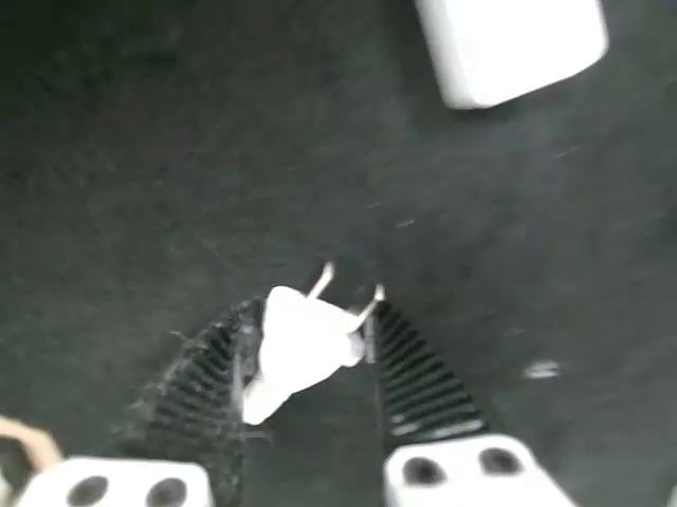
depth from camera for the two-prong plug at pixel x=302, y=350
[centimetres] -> Seen from the camera, the two-prong plug at pixel x=302, y=350 lies at a depth of 11.6 cm.
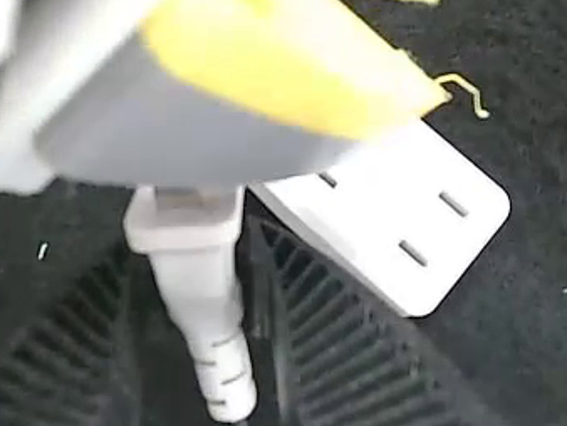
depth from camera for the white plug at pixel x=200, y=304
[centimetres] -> Seen from the camera, the white plug at pixel x=200, y=304 lies at a depth of 11.8 cm.
